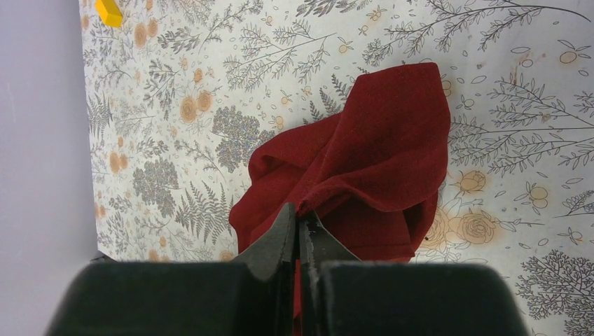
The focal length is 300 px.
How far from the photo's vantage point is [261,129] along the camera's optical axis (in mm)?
377

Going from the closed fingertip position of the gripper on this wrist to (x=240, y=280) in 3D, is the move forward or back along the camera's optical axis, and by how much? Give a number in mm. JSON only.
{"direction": "back", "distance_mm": 116}

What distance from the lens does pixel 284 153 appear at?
1.075 feet

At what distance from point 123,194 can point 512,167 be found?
0.650 metres

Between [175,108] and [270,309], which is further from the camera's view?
[175,108]

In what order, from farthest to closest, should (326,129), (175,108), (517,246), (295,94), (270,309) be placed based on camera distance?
(175,108) → (295,94) → (326,129) → (517,246) → (270,309)

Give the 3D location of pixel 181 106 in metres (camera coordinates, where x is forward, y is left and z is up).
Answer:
(0.467, 0.184, 0.102)

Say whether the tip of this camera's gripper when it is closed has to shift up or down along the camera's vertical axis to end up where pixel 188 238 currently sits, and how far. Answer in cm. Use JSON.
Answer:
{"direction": "down", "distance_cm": 9.1}

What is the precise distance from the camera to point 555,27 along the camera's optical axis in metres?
0.209

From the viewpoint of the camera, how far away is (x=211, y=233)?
1.504 feet

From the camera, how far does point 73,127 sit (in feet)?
2.285

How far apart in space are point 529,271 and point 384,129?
166 millimetres

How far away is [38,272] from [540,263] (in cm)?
90.6

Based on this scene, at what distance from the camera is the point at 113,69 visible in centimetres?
58.0

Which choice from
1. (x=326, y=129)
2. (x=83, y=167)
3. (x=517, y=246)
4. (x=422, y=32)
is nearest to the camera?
(x=517, y=246)

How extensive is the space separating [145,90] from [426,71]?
0.477 m

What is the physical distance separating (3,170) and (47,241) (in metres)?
0.179

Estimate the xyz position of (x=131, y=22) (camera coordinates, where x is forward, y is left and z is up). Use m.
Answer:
(0.524, 0.295, 0.260)

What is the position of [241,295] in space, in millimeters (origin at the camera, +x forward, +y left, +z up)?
(33, 6, -13)

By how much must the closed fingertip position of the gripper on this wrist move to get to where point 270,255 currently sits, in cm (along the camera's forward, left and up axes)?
(-6.7, 0.7, -0.4)

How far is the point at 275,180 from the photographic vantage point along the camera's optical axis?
350 mm

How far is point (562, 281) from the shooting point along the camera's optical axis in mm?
223

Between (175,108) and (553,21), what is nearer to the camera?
(553,21)

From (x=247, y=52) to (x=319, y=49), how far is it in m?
0.106

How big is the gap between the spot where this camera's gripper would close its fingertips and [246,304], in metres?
0.114

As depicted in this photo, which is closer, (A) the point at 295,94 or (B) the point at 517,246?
(B) the point at 517,246

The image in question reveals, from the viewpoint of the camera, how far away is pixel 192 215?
1.581 feet
